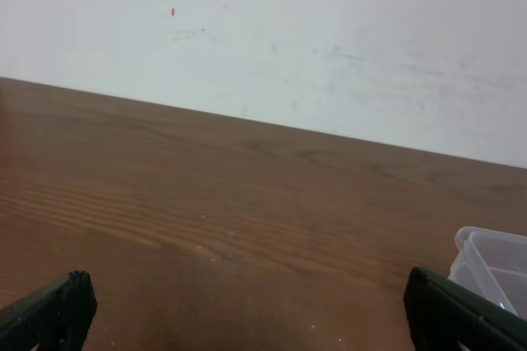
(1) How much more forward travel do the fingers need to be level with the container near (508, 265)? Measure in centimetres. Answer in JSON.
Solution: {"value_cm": 12.7}
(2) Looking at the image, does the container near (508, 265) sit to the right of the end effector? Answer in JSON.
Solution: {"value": true}
